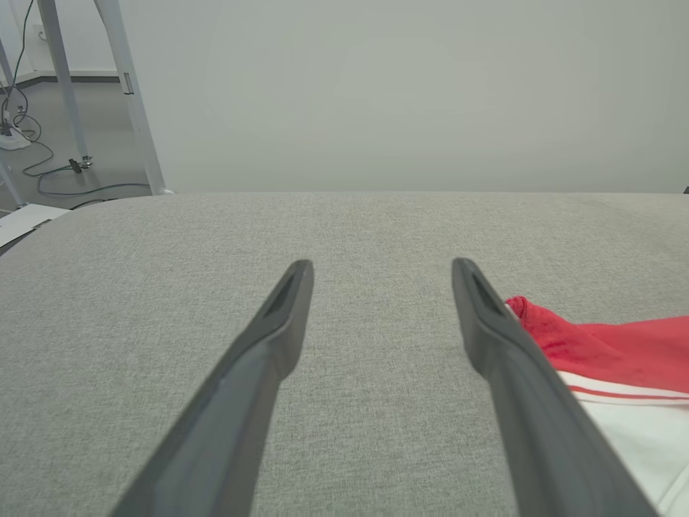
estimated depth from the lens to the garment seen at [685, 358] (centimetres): 23.0
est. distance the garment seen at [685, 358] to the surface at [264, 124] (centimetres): 64.5
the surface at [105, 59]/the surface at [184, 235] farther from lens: surface at [105, 59]
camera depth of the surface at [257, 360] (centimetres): 7.4
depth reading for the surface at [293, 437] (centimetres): 20.3
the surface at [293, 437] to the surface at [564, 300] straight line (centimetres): 24.1
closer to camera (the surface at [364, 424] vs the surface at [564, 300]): surface at [364, 424]
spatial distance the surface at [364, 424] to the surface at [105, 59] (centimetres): 305.3
